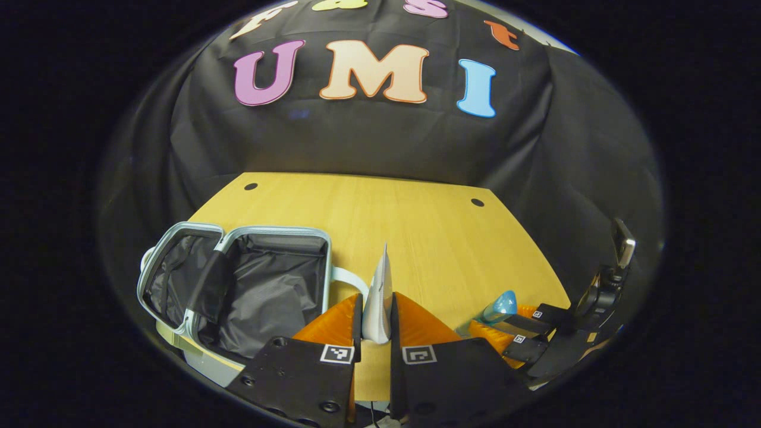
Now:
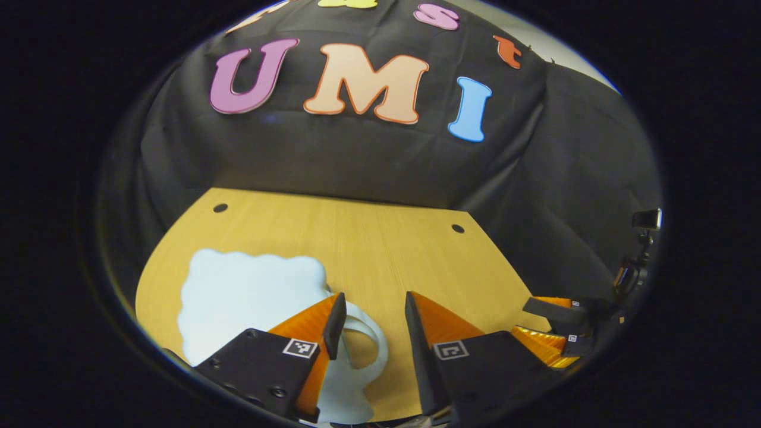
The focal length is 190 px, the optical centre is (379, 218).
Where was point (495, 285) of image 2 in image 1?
[515, 258]
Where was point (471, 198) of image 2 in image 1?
[493, 176]
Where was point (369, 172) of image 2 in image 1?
[386, 150]
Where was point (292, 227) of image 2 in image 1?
[314, 199]
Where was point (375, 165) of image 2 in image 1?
[391, 143]
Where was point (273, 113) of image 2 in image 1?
[293, 102]
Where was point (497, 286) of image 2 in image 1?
[517, 260]
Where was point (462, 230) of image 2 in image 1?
[482, 204]
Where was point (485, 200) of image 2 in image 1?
[507, 177]
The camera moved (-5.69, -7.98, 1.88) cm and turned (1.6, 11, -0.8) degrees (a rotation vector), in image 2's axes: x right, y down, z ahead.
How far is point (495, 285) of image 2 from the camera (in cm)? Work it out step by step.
In image 1: (515, 258)
Lens distortion: too large to triangulate
Depth by eye ≈ 44.3 cm
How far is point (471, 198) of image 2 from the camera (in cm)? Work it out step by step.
In image 1: (493, 176)
Lens distortion: too large to triangulate
Depth by eye ≈ 73.2 cm
